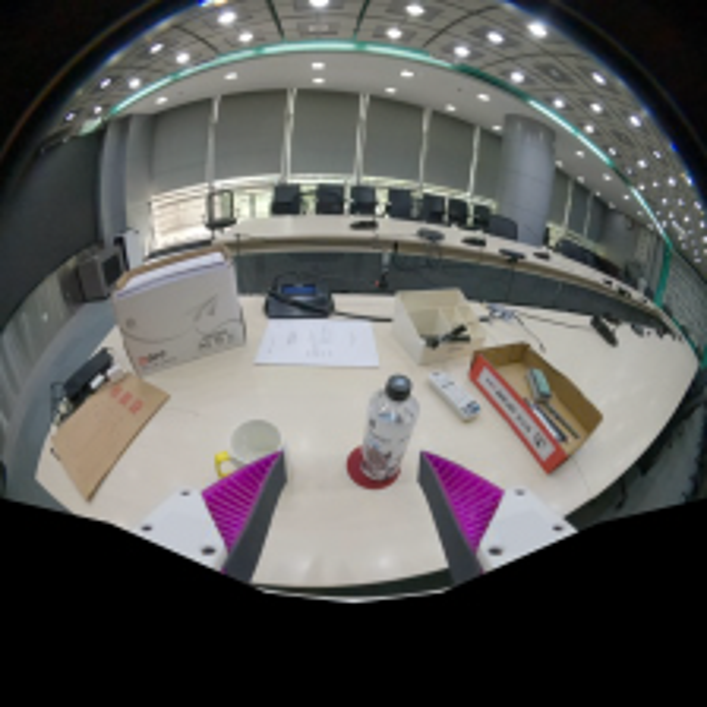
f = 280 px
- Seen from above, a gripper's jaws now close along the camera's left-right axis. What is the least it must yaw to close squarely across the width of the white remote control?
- 28°
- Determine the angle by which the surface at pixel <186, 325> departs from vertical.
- 2°
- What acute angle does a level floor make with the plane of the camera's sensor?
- 53°
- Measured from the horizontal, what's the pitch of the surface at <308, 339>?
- 1°
